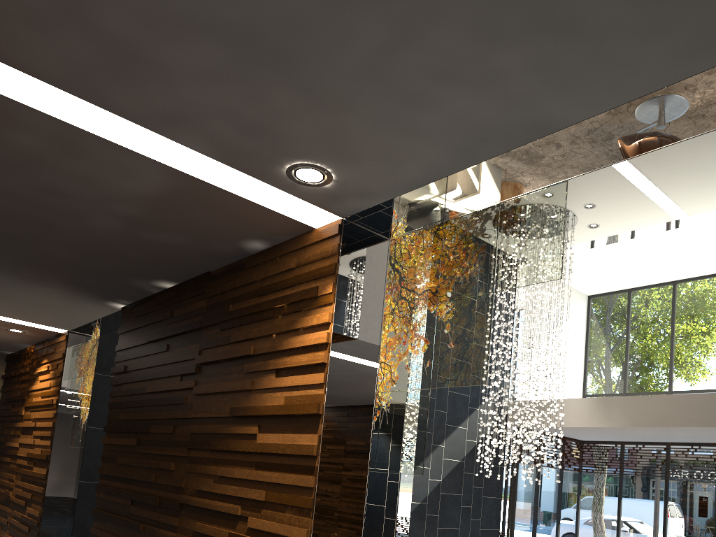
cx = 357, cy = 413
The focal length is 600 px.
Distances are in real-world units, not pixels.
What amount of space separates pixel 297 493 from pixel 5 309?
410 centimetres

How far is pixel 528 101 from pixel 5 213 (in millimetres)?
2694

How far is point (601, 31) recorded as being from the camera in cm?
154

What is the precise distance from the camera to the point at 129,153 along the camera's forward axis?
2.40m

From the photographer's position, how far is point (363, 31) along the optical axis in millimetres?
1621

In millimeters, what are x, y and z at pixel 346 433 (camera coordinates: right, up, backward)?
(-54, -95, -2801)

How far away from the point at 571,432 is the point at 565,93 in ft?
32.8

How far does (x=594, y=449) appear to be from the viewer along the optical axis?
12394 mm

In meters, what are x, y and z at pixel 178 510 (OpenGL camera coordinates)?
(-1.08, -0.58, -3.63)

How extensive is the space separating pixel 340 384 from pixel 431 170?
0.99 meters

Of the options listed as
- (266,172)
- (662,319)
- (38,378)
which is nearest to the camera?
(266,172)

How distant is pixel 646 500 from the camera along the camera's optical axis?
11474 millimetres

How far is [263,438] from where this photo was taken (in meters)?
3.03

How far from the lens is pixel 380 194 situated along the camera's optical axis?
2.54 m

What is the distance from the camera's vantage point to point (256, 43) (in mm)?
1707

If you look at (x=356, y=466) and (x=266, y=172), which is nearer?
(x=266, y=172)

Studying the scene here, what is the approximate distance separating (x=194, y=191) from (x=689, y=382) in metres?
11.0

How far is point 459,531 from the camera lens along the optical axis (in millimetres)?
10018

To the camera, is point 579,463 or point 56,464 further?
point 579,463

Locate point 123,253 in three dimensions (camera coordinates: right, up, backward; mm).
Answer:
(-1398, 953, -3593)

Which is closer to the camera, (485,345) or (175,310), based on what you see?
(485,345)

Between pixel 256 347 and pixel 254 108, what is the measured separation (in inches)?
54.0

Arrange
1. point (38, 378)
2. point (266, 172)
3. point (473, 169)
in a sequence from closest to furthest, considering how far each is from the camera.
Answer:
1. point (473, 169)
2. point (266, 172)
3. point (38, 378)
